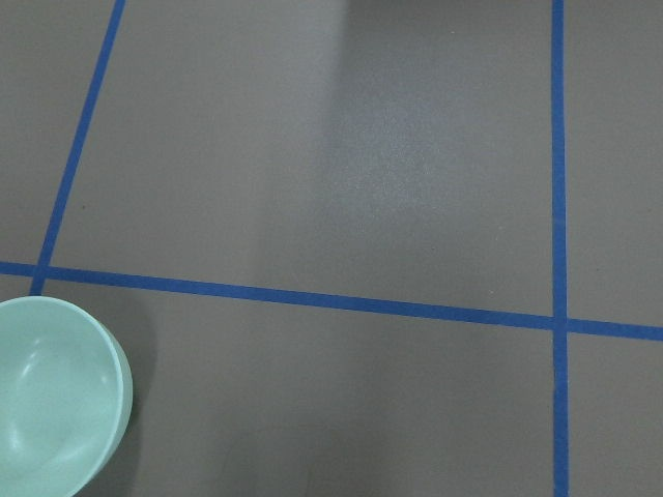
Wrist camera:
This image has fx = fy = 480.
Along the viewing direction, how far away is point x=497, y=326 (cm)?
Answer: It's 35.1 centimetres away.
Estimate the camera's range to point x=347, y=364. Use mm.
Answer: Depth: 349 millimetres.
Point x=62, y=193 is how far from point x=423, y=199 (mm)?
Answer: It's about 297 millimetres.
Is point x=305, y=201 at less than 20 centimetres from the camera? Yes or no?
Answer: no
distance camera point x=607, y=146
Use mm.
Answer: It's 382 millimetres away.
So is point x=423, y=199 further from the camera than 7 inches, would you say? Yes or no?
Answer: yes
